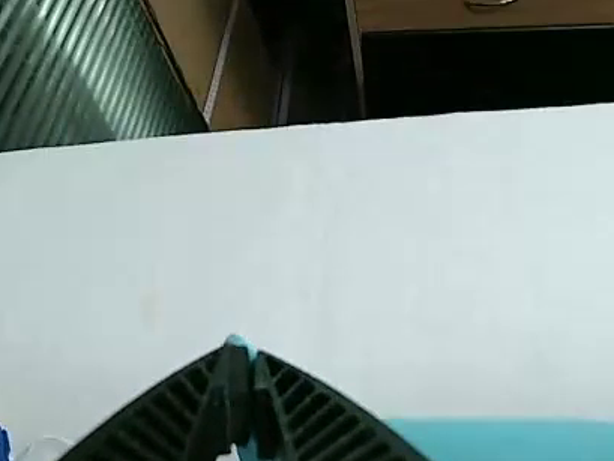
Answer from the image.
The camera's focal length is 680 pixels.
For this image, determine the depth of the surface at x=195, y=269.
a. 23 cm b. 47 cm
b.

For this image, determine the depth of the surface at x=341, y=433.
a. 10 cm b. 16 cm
a.

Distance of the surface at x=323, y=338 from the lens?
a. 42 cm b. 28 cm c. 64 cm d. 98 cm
a.

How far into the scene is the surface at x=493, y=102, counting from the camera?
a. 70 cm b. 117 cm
b.

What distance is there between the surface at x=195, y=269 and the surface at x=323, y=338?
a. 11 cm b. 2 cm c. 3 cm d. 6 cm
a.

